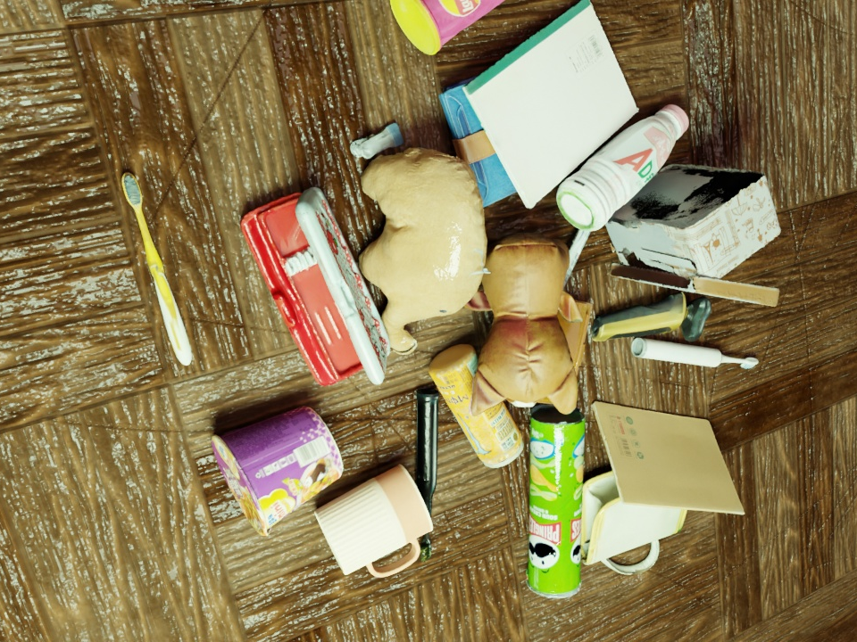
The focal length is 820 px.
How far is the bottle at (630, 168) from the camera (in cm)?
96.5
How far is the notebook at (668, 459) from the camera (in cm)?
107.3
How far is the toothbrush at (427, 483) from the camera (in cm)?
95.6
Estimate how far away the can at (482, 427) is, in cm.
94.9
